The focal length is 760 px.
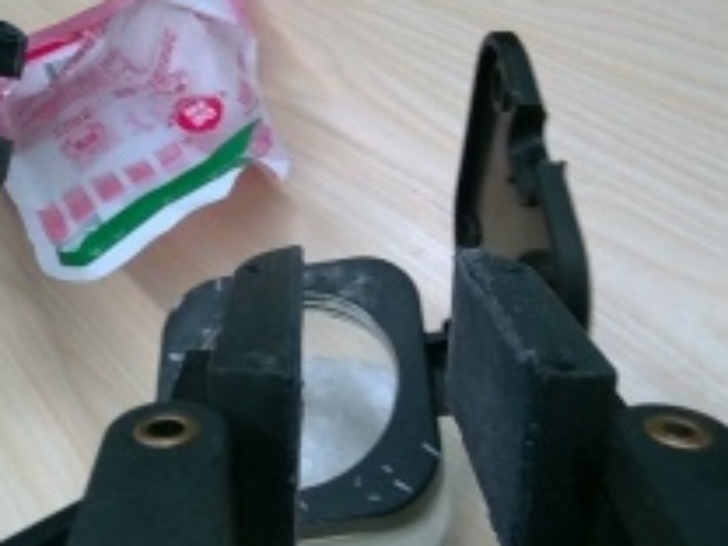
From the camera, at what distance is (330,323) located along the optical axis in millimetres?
219

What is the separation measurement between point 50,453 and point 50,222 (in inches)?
3.52

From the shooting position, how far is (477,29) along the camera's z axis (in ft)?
1.243

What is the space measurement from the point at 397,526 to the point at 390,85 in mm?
234

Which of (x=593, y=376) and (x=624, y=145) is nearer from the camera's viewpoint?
(x=593, y=376)

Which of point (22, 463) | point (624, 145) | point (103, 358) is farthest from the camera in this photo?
point (624, 145)

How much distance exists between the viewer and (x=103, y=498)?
0.061m

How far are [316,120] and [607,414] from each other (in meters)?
0.301

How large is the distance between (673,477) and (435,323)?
22.7 cm

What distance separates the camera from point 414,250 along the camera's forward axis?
313 mm

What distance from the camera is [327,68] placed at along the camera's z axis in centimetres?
38.0

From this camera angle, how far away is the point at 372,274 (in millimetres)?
211

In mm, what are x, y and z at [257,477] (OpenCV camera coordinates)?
(-11, 21, 78)

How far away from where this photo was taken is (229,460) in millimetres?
70

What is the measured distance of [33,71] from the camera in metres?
0.385

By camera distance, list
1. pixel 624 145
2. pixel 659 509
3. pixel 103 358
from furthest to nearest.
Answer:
pixel 624 145, pixel 103 358, pixel 659 509

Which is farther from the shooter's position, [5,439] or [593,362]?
[5,439]

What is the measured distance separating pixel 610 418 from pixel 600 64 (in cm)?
31.0

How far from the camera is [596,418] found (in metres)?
0.076

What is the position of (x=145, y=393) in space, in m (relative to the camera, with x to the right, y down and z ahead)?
(-0.087, 0.048, 0.295)

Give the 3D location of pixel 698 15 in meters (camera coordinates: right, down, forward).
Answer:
(0.155, -0.120, 0.361)

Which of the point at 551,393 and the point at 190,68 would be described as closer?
the point at 551,393

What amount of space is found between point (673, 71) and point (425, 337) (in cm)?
21.7
